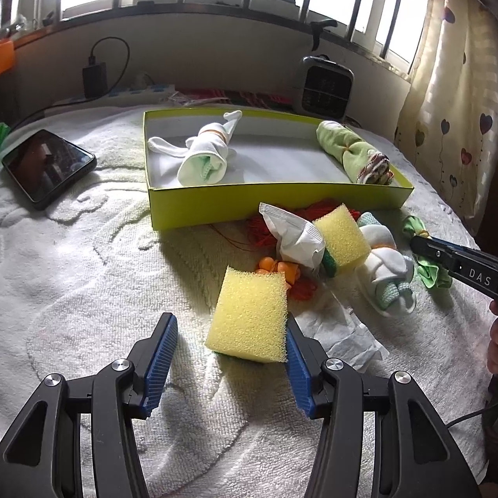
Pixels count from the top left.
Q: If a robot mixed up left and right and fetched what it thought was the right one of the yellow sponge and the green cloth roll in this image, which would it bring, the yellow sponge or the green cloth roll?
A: the yellow sponge
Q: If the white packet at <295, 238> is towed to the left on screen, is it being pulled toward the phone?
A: yes
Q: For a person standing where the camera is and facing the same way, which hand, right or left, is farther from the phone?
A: right
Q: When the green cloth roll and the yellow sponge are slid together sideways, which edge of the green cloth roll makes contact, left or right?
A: left
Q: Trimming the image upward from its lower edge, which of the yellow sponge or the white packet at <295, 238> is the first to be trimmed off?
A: the yellow sponge
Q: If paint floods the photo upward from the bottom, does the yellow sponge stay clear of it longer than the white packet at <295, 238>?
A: no
